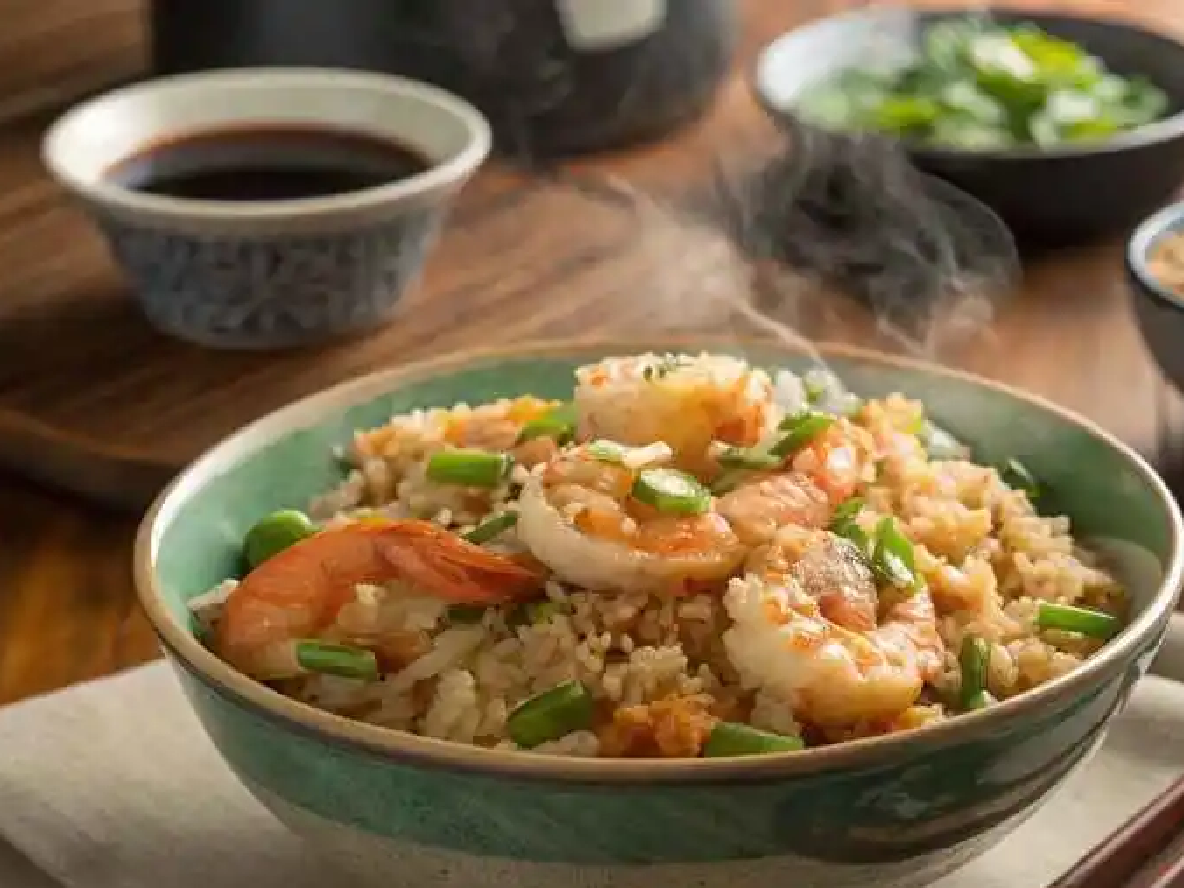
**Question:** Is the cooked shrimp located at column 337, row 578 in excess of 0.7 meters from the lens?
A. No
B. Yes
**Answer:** A

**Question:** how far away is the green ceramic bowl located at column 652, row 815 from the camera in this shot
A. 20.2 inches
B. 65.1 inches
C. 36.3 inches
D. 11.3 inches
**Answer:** A

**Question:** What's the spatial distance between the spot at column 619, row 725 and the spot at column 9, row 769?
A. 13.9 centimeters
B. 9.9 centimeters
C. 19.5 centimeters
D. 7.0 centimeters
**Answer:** A

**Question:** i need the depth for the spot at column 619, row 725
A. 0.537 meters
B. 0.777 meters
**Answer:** A

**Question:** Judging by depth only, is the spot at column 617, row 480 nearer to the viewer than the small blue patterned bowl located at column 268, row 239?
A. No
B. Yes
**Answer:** B

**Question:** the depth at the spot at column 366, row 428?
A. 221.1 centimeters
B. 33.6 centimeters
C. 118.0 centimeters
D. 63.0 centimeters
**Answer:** D

